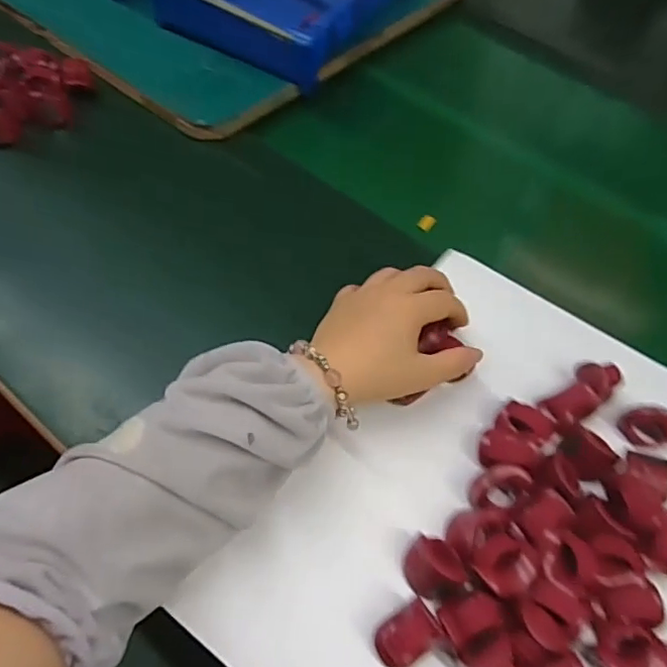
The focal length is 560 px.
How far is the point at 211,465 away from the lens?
11.97 inches

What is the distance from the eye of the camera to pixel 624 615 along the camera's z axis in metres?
0.327

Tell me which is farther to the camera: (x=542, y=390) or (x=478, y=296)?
(x=478, y=296)

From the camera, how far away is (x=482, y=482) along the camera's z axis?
1.217ft

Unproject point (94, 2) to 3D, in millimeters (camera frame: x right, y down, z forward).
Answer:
(-315, -436, 759)

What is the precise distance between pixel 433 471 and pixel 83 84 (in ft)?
1.722

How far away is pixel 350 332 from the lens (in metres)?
0.389

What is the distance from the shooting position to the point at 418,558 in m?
0.342

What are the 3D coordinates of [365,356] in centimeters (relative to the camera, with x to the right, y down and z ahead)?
(2.2, 1.6, 38.6)

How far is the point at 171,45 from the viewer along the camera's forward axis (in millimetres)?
794

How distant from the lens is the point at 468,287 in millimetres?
498

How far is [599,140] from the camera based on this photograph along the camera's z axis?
130.6 centimetres

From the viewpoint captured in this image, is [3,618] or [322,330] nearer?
[3,618]

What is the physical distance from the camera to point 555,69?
51.65 inches

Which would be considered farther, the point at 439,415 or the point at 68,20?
the point at 68,20

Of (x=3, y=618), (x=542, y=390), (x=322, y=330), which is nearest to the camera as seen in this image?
(x=3, y=618)

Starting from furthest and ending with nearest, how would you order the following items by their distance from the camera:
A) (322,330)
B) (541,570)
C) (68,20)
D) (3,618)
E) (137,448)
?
(68,20)
(322,330)
(541,570)
(137,448)
(3,618)

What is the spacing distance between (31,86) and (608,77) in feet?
3.790

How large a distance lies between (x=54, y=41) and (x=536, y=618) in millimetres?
730

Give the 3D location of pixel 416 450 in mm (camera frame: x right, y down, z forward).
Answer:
(60, 85, 405)

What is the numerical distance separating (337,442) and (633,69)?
1.183m

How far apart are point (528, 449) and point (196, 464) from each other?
22.0 centimetres

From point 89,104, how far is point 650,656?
2.168ft
